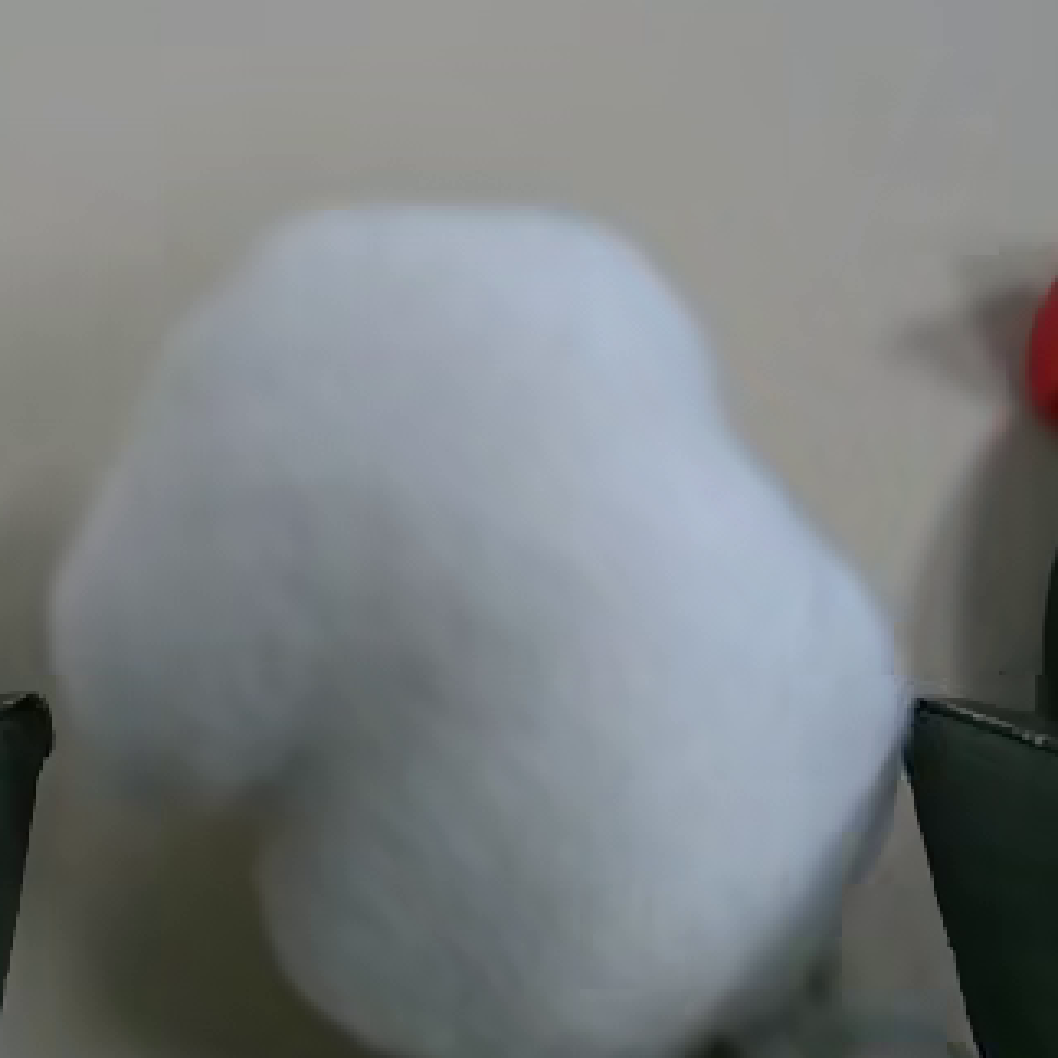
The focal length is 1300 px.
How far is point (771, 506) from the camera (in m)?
0.091
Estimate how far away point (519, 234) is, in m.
0.093
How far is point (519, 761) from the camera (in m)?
0.078
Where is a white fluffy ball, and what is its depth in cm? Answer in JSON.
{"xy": [473, 640], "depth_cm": 7.8}
